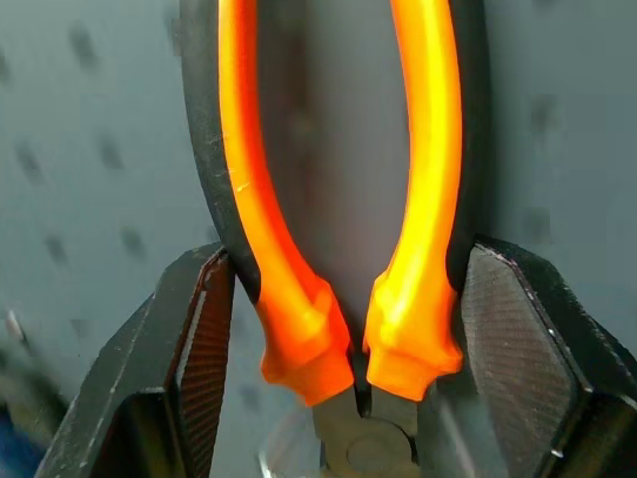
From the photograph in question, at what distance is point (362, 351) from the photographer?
0.341ft

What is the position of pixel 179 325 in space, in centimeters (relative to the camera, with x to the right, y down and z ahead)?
(-2.0, 1.3, 6.6)

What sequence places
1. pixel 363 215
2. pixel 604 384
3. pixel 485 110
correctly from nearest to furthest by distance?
pixel 604 384 < pixel 485 110 < pixel 363 215

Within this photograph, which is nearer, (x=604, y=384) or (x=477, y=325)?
(x=604, y=384)

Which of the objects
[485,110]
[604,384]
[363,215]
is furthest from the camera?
[363,215]

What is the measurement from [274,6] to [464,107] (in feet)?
0.138

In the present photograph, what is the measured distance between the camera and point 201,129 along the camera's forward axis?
0.078m

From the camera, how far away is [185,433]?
63 mm

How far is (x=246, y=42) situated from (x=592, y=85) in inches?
2.62

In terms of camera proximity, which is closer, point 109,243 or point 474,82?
point 474,82

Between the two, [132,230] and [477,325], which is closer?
[477,325]

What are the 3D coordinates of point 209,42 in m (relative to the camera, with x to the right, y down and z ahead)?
(-0.018, -0.032, 0.073)

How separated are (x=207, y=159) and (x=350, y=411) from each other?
0.200 ft

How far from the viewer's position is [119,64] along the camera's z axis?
9.3cm

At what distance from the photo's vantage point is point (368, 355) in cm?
9.7

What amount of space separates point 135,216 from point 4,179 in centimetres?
3.5

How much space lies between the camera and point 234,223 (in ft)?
0.268

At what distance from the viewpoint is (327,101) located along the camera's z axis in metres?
0.094

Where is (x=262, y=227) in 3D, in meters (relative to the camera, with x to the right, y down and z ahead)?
(-0.010, -0.002, 0.082)

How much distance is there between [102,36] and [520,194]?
9.4 centimetres

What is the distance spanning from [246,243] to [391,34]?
0.049m

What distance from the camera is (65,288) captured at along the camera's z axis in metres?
0.117

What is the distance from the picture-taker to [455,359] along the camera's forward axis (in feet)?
0.301
